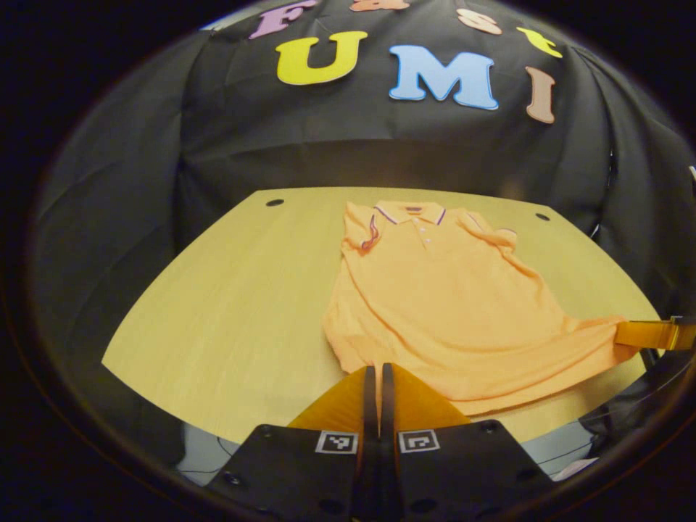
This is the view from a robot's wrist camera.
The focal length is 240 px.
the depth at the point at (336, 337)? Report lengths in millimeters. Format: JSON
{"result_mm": 254}
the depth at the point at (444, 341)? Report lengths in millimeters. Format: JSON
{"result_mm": 244}
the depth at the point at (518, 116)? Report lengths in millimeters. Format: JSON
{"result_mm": 479}
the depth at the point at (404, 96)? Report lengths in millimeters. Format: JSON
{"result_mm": 564}
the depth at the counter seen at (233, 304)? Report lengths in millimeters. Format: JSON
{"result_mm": 330}
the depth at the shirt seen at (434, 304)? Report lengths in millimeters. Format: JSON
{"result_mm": 297}
